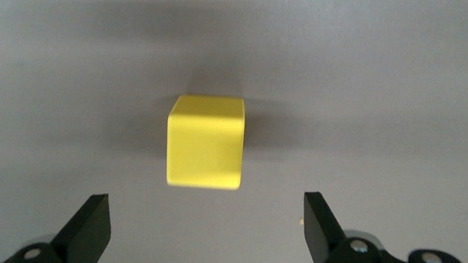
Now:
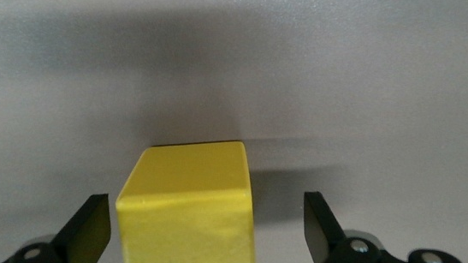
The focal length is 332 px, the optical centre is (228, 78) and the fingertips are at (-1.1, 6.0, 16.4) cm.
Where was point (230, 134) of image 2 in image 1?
[237, 92]
